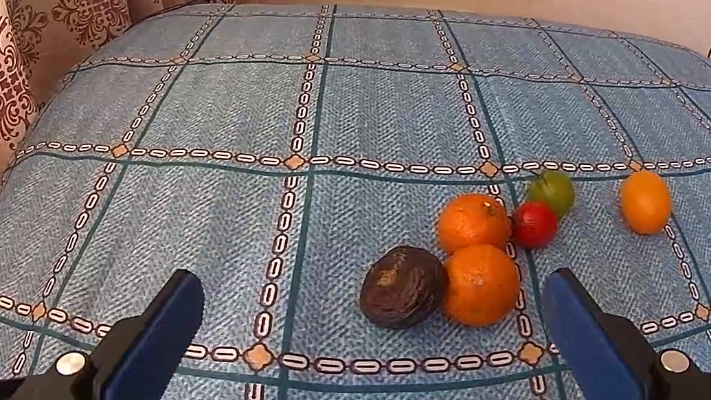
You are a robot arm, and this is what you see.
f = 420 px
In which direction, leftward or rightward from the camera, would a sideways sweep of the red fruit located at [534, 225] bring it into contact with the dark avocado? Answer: leftward
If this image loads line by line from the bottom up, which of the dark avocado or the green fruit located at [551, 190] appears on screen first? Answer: the dark avocado
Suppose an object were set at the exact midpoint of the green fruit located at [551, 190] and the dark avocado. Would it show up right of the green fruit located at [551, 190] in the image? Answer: no
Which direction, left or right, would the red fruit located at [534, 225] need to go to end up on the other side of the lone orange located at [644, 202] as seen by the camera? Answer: right
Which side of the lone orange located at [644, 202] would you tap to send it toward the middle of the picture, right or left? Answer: right
